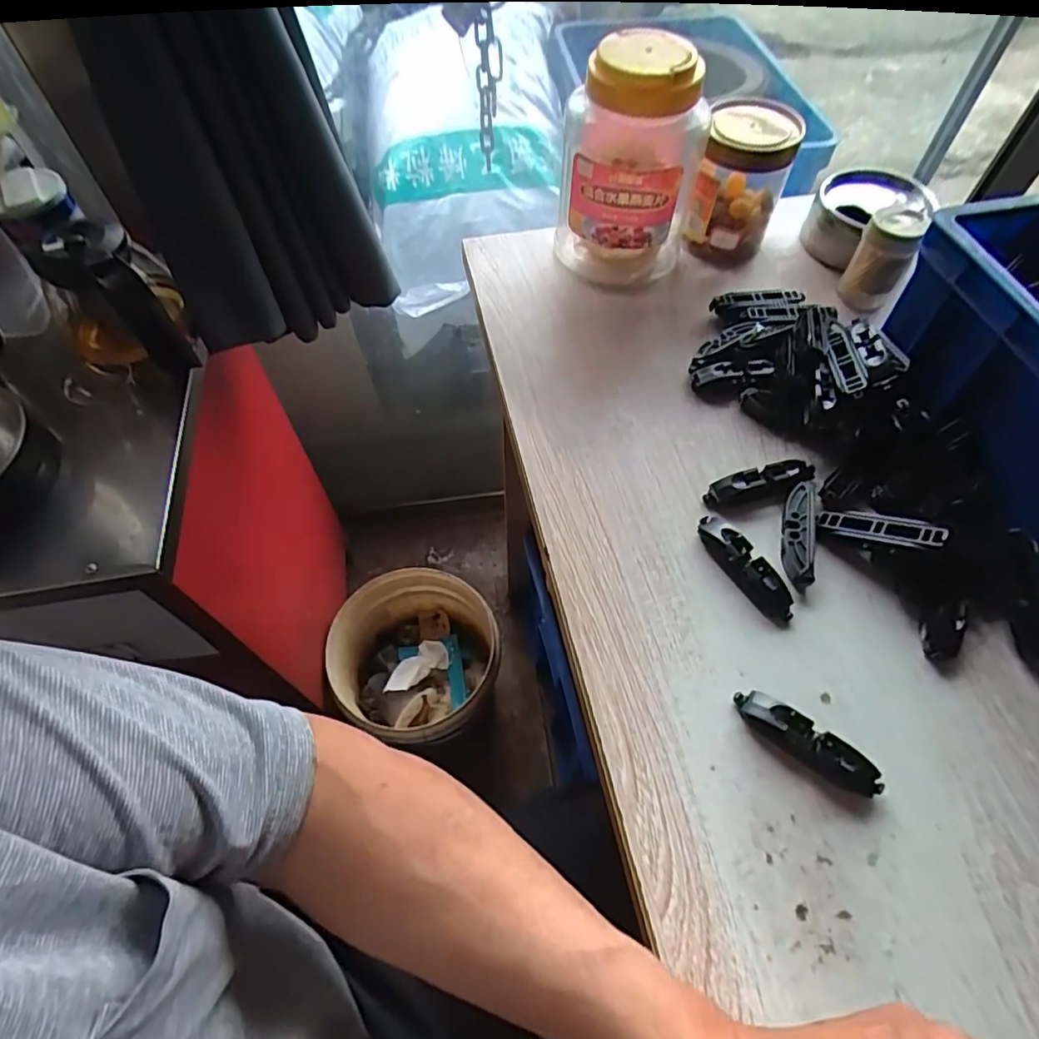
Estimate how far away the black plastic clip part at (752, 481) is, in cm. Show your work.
Endpoints: (703, 498), (815, 470)
Real span ≈ 8.3 cm
Span in the image = √((815 - 703)² + (498 - 470)²) = 115 px
Focal length ≈ 590 px
Depth = focal length × real span / span in the image = 590 × 8.3 / 115 = 42.6 cm
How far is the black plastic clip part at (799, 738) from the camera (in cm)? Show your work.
Endpoints: (734, 695), (883, 790)
Real span ≈ 10.0 cm
Span in the image = √((883 - 734)² + (790 - 695)²) = 177 px
Depth = focal length × real span / span in the image = 590 × 10.0 / 177 = 33.3 cm
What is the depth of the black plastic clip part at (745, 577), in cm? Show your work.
Endpoints: (700, 519), (791, 617)
Real span ≈ 8.9 cm
Span in the image = √((791 - 700)² + (617 - 519)²) = 134 px
Depth = focal length × real span / span in the image = 590 × 8.9 / 134 = 39.2 cm
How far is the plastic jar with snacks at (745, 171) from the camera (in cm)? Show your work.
Endpoints: (765, 99), (721, 266)
Real span ≈ 15.7 cm
Span in the image = √((765 - 721)² + (266 - 99)²) = 173 px
Depth = focal length × real span / span in the image = 590 × 15.7 / 173 = 53.5 cm
